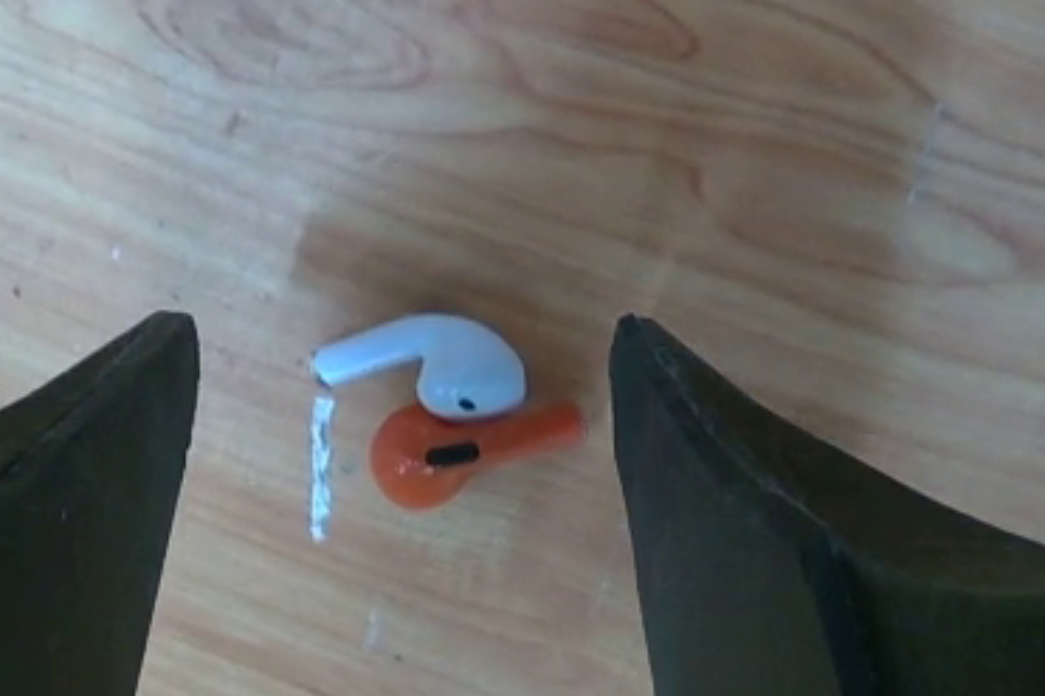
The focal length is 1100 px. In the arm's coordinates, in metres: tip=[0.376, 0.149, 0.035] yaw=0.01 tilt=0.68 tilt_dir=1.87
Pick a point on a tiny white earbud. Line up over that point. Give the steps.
Tiny white earbud: pixel (471, 376)
Spot straight below the gripper: (431, 307)
Gap right in the image ~ 0.007 m
Gap up in the image ~ -0.009 m
Image right, in the arm's axes = (cos(yaw), sin(yaw)) = (cos(0.01), sin(0.01)) = (1.000, 0.010)
Image up, in the arm's axes = (-sin(yaw), cos(yaw)) = (-0.010, 1.000)
Move = gap right * image right + gap up * image up = 0.007 * (1.000, 0.010) + (-0.009) * (-0.010, 1.000) = (0.007, -0.009) m
Goal = tip + move = (0.376, 0.149) + (0.007, -0.009) = (0.383, 0.140) m
Distance to move = sqrt(0.007**2 + (-0.009)**2) = 0.011 m
Lined up already (within 0.02 m)? 0.011 < 0.02, so yes
